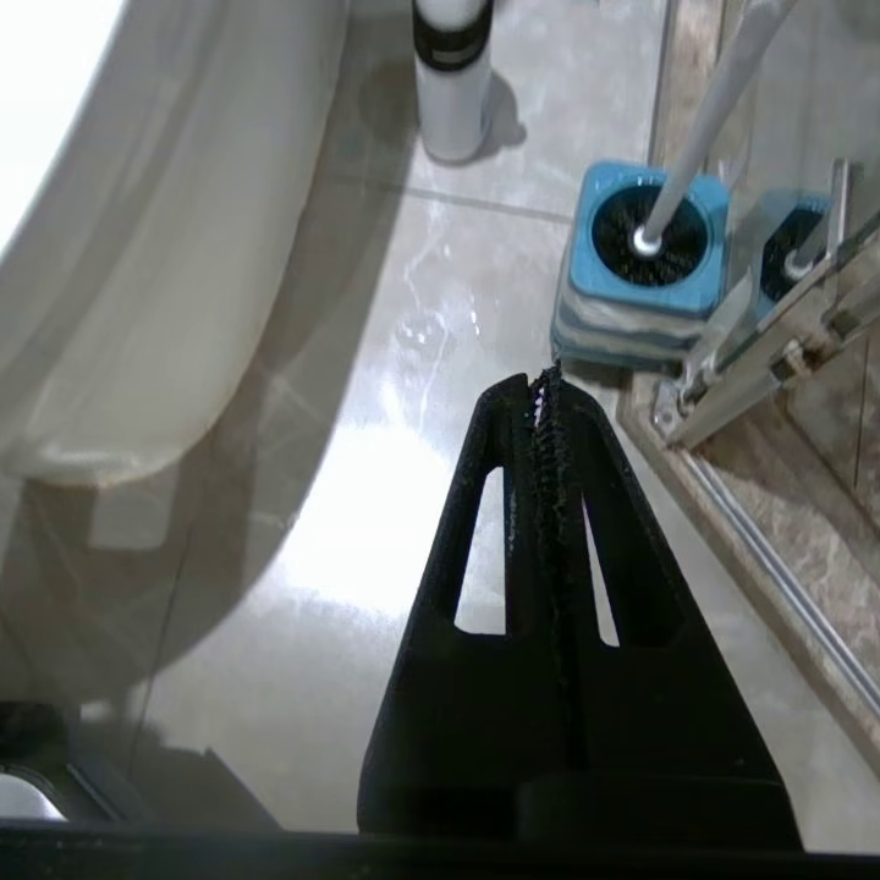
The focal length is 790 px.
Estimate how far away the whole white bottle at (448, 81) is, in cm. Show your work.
Actual span ≈ 5.5 cm
Endpoints: (417, 81), (489, 81)
Span in the image = 489 − 417 = 72 px
Distance = focal length × actual span ÷ span in the image = 790 × 5.5 ÷ 72 = 60.3 cm
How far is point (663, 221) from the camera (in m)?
0.493
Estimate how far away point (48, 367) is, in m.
0.364
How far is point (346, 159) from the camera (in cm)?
70.9
